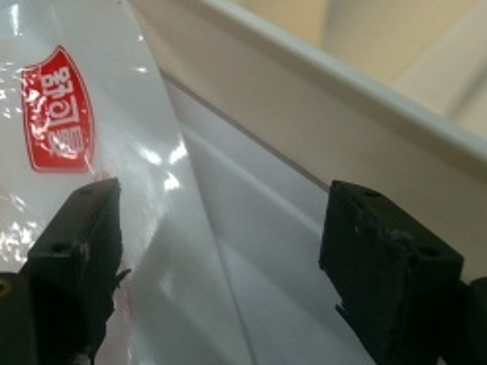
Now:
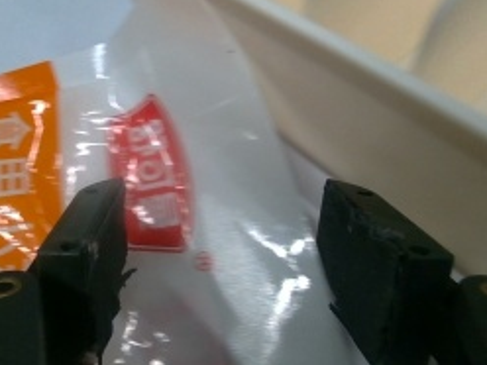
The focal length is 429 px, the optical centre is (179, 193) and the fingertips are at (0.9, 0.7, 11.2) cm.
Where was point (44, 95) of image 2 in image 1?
out of view
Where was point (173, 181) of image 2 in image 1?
[79, 117]
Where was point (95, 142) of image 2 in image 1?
[10, 87]
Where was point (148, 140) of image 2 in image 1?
[57, 85]
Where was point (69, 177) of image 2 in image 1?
out of view
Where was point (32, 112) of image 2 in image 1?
out of view
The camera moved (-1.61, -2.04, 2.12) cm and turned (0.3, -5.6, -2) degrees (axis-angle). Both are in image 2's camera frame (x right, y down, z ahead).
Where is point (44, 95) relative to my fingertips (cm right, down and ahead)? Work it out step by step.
Match in image 1: out of view, so can't triangulate
Depth by eye ≈ 12.6 cm
Right of the camera = (x - centre x) * depth / focal length = (44 - 179) * 12.6 / 429 = -4.0 cm
Down from the camera = (y - centre y) * depth / focal length = (95 - 193) * 12.6 / 429 = -2.9 cm
Offset = (right, down, depth) - fingertips = (-4.0, -2.9, 12.6) - (0.9, 0.7, 11.2) = (-4.9, -3.6, 1.4) cm
Between the fingers? no
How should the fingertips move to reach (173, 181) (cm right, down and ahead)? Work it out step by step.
Match in image 1: (79, 117)
Lens distortion: small
Corrected for the turn = (79, 117) rotated by (-0.3, 5.6, 2) degrees = (125, 118)
Shift in y = 118 - 181 = -63 px
Pixels from centre = 118 - 193 = -75 px
Depth = (focal length * move down - pixels from centre * move ahead) / shift = (429 * (-2.04) - (-75) * 2.12) / (-63) = (-875.16 - (-159)) / (-63) = -716.16 / (-63) = 11.4 cm
Right of the camera = (x - centre x) * depth / focal length = (173 - 179) * 11.4 / 429 = -0.2 cm
Down from the camera = (y - centre y) * depth / focal length = (181 - 193) * 11.4 / 429 = -0.3 cm
Offset = (right, down, depth) - fingertips = (-0.2, -0.3, 11.4) - (0.9, 0.7, 11.2) = (-1.1, -1.0, 0.2) cm
Between the fingers? yes
